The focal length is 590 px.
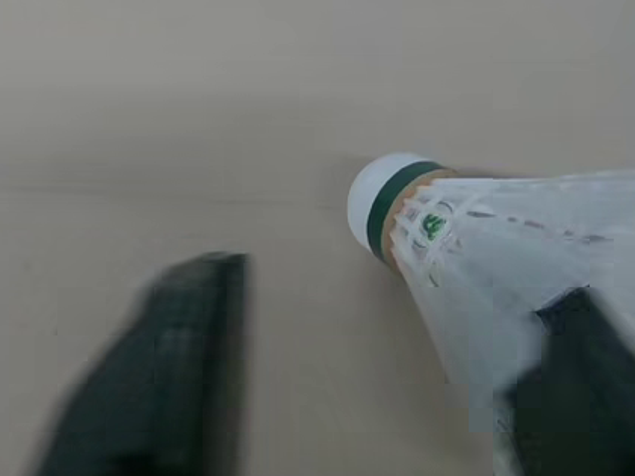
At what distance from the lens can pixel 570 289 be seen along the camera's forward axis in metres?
0.089

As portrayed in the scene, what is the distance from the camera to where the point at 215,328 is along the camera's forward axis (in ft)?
0.231

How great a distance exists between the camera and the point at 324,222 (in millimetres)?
159

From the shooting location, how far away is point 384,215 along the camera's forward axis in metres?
0.134

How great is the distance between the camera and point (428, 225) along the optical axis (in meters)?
0.124
